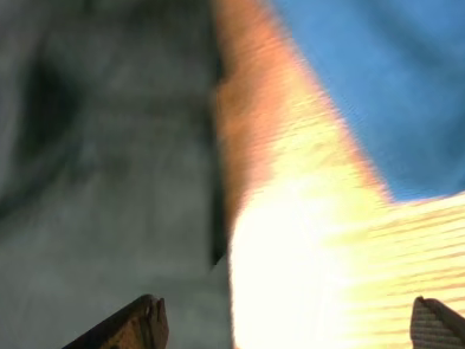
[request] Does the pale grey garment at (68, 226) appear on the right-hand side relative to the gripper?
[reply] No.
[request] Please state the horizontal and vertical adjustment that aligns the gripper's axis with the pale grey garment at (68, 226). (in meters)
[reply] 0.125 m left, then 0.046 m down.
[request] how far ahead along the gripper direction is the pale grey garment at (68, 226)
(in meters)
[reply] ~0.111 m.
